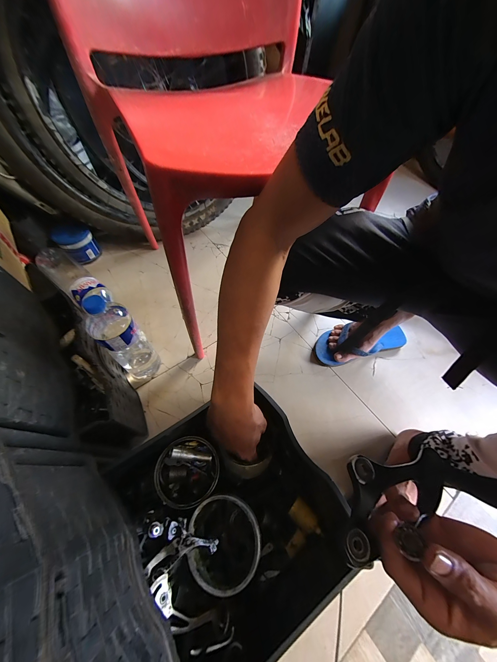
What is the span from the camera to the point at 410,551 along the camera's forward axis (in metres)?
0.18

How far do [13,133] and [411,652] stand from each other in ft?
4.21

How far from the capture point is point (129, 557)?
259mm

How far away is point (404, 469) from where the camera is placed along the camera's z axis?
261mm

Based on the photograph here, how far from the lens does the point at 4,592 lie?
9.6cm

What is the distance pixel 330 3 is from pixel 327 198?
1349mm

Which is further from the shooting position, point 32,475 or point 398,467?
point 398,467

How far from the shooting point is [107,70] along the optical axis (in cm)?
54.2

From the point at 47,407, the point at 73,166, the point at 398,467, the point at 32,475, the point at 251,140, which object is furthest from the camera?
the point at 73,166

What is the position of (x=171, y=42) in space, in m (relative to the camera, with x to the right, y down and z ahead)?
(-0.143, -0.538, 0.434)

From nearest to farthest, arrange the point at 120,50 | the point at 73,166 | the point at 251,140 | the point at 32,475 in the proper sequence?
the point at 32,475 → the point at 251,140 → the point at 120,50 → the point at 73,166

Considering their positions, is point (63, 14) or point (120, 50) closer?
point (63, 14)

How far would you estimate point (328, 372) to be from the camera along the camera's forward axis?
623 mm

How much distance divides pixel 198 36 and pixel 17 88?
419 millimetres

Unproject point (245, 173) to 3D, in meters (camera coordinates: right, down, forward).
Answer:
(-0.003, -0.190, 0.280)

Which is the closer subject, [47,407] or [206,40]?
[47,407]

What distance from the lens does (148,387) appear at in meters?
0.57

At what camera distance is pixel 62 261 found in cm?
72.6

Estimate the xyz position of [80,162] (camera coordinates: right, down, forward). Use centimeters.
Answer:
(-47.1, -47.4, 65.6)

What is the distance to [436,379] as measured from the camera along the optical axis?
621mm

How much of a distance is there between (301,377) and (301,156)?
0.50m

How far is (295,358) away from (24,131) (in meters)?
0.87

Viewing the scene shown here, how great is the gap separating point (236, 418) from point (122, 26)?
2.099ft
